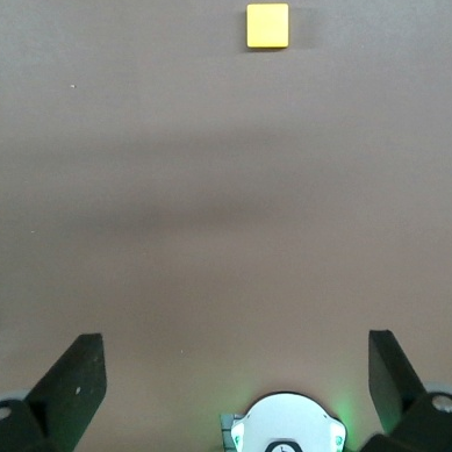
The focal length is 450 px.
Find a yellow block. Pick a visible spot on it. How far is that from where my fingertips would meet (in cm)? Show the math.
Where the fingertips would meet: at (237, 338), depth ≈ 16.4 cm
Yellow block: at (267, 19), depth ≈ 54.7 cm
Ahead = object depth - fingertip depth = 54.7 - 16.4 = 38.3 cm
Right of the fingertips ≈ 1.2 cm
Down from the fingertips ≈ -25.0 cm
Straight-line distance = sqrt(ahead^2 + right^2 + down^2) = sqrt(38.3^2 + 1.2^2 + (-25.0)^2) = 45.8 cm
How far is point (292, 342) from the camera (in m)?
0.706
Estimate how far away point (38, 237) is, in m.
0.695
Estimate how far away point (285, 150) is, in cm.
63.1
